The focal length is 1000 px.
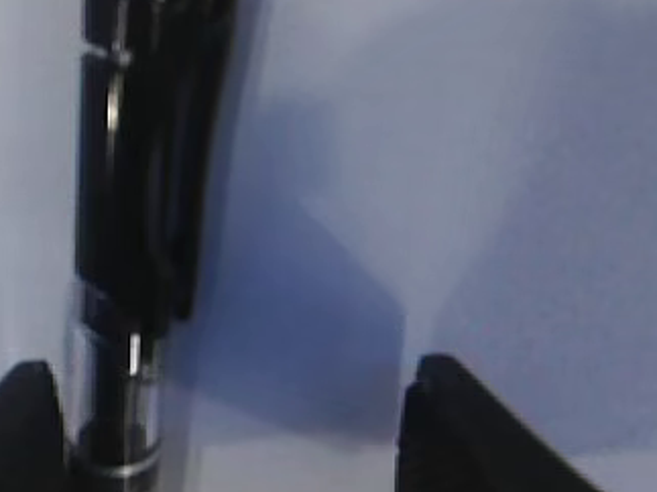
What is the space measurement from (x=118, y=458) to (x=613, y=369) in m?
0.06

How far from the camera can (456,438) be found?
0.10m

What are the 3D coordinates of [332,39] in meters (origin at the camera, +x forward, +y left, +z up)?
(0.110, 0.000, 0.023)

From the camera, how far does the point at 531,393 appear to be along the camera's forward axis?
0.13m

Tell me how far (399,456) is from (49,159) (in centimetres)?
5.4

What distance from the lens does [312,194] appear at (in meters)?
0.12

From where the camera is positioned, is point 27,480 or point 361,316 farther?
point 361,316

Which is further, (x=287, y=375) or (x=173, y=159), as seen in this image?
(x=287, y=375)

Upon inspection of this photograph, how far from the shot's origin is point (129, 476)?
4.76 inches

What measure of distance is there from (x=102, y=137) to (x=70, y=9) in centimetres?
1.6

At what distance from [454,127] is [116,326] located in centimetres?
4.5

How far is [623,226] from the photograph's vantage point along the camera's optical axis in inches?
4.73

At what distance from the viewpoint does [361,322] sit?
0.12m

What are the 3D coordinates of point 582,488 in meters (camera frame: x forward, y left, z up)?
(0.092, -0.022, -0.021)

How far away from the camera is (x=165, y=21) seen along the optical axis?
3.89 inches

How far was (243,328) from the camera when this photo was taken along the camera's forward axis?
0.411ft

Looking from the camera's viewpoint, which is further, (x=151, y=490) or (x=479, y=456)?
(x=151, y=490)

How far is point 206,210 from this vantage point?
0.12 meters

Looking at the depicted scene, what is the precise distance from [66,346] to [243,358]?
23 mm

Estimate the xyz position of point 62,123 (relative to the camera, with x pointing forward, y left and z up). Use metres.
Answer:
(0.114, 0.031, 0.014)

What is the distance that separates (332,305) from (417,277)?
0.036 ft
